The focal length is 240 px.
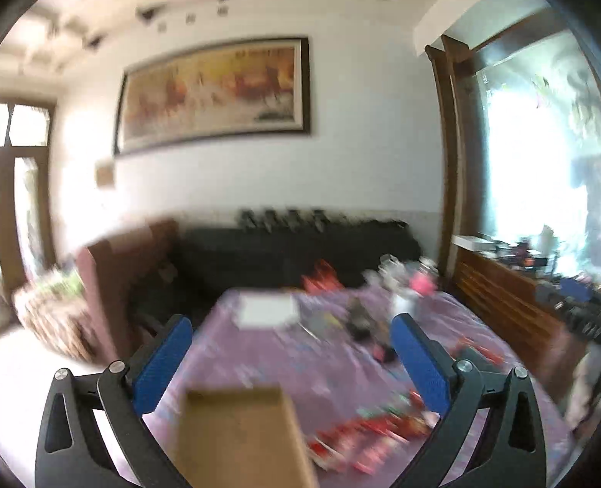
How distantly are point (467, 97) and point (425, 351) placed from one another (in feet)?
6.858

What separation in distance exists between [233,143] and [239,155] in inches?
4.56

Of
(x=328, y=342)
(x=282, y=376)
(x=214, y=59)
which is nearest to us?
(x=282, y=376)

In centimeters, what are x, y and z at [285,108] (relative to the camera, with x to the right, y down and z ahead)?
(-11.2, -109.9, 169.3)

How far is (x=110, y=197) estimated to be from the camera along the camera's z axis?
1790 mm

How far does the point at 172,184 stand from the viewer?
1.800 meters

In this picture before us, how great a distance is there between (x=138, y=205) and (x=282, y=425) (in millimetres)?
2218

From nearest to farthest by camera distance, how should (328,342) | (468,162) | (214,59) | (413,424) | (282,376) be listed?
(413,424) < (282,376) < (328,342) < (468,162) < (214,59)

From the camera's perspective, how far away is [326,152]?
5.837 ft

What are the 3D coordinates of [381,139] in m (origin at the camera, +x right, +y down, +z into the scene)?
(0.680, -0.868, 1.760)

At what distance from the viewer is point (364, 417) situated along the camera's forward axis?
350 millimetres

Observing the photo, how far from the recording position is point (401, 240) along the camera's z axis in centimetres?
175.0

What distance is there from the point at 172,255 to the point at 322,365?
1628 mm

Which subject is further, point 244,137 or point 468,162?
point 244,137

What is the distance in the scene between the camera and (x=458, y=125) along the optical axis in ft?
4.420

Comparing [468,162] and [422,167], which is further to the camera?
[422,167]

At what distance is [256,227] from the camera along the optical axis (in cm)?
177.9

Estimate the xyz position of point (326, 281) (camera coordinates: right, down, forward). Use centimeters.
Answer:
(15.5, 22.8, 141.2)

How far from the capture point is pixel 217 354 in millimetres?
519

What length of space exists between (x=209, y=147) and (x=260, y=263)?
41.70 inches

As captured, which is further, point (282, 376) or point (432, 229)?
point (432, 229)

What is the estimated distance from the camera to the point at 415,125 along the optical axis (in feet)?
5.679

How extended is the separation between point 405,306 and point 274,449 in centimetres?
51.2
